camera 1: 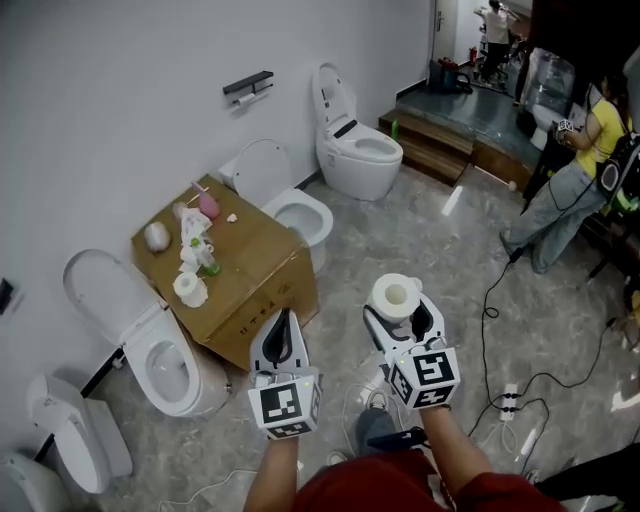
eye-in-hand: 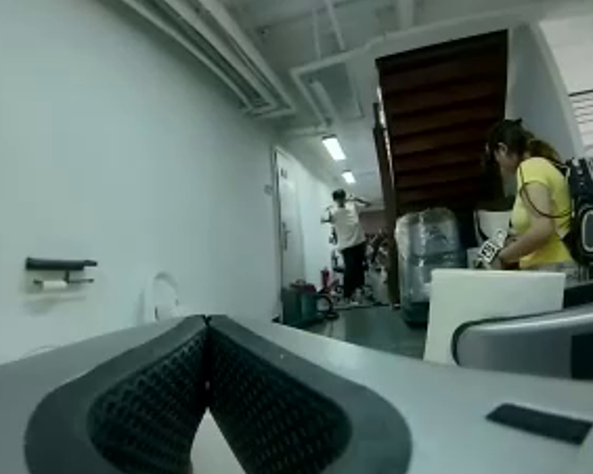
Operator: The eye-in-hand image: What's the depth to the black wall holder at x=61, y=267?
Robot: ~1.07 meters
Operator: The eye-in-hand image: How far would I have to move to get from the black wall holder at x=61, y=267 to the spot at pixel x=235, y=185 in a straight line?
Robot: ~1.88 meters
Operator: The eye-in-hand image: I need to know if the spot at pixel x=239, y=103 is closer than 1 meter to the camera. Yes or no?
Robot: No
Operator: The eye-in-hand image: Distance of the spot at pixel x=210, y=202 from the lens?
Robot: ~2.35 meters
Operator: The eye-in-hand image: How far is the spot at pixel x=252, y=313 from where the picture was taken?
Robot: ~3.00 meters
